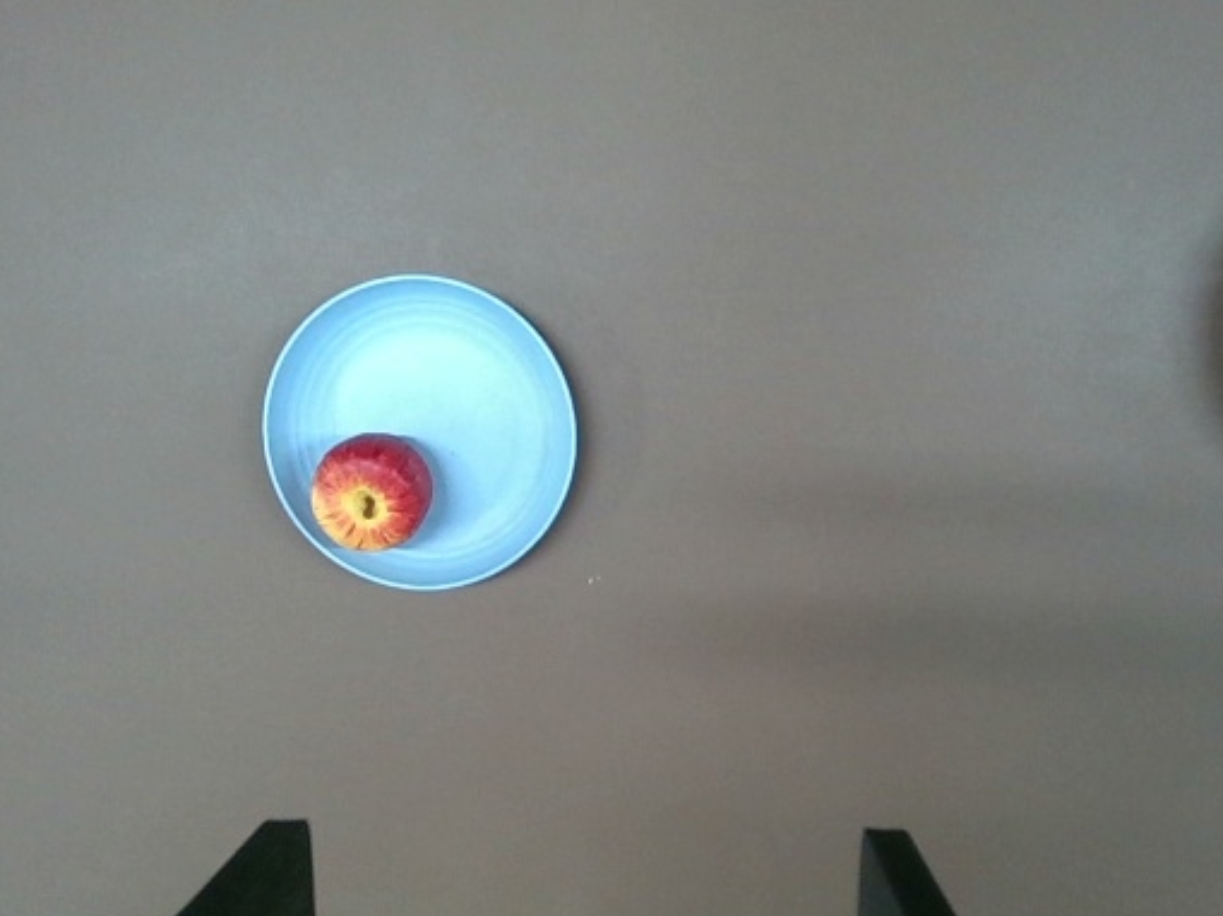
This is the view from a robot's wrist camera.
**i wonder if the small red-and-yellow apple near (376, 477) is wider than 100 mm
[A] No [B] Yes**
[A]

**i wonder if the blue plate near (428, 361) is wider than 100 mm
[A] Yes [B] No**
[A]

**How much distance separates the camera from the small red-and-yellow apple near (376, 477)?
[A] 556 mm [B] 280 mm**
[A]

